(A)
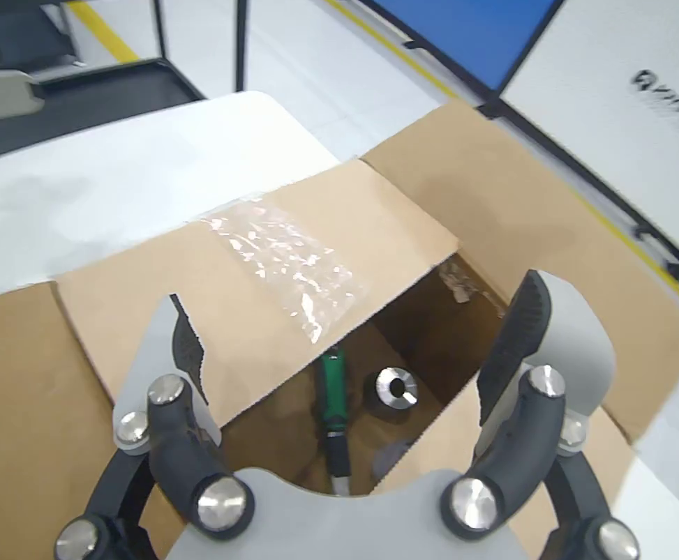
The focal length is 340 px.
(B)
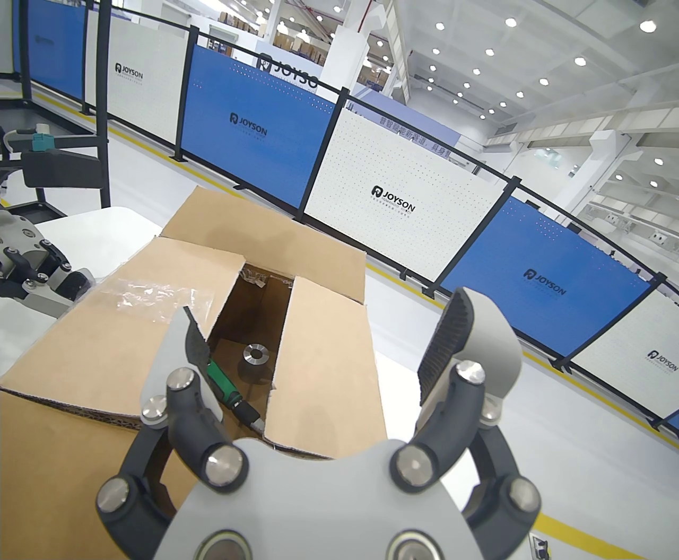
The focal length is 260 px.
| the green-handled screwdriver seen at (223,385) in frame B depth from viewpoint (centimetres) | 35 |
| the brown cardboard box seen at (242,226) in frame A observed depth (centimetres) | 23 |
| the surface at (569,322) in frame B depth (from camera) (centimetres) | 225 |
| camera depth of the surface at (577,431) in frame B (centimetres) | 176 |
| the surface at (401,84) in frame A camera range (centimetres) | 197 |
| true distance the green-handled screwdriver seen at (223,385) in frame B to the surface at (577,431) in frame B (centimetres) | 262 |
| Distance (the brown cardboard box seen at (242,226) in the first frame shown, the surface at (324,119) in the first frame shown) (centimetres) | 156 |
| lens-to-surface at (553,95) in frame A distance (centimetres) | 178 |
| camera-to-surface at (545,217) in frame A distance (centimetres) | 28 |
